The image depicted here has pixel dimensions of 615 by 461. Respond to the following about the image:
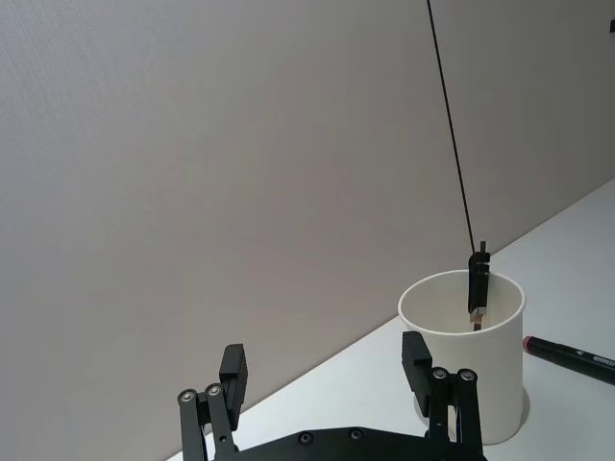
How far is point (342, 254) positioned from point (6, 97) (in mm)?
324

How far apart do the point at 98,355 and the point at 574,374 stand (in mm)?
410

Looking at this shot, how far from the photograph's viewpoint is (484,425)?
277mm

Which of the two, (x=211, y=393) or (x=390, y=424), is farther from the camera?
(x=390, y=424)

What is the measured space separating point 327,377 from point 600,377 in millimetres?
245

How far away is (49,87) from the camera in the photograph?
11.06 inches

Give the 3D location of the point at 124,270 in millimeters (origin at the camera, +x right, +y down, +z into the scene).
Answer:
(-159, 39, 323)

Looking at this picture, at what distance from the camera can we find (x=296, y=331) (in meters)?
0.411

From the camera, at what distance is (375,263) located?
1.470ft

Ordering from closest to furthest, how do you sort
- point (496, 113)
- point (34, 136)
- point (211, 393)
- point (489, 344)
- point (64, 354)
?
point (211, 393), point (489, 344), point (34, 136), point (64, 354), point (496, 113)

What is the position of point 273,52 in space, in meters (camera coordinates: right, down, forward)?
(-0.034, -0.164, 0.357)

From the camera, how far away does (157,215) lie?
329 millimetres

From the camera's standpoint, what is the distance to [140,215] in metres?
0.323

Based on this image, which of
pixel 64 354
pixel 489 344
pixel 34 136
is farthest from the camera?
pixel 64 354

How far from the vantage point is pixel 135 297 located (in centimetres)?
33.0

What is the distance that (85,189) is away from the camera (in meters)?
0.301

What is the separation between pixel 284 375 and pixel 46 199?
0.925 ft

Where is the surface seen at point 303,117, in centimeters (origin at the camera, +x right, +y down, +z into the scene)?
(-0.6, -10.8, 38.1)

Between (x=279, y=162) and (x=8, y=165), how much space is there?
0.217 meters

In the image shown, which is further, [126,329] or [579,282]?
[579,282]

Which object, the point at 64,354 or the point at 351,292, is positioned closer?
the point at 64,354

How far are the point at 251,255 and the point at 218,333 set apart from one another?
83mm

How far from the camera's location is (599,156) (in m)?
0.639
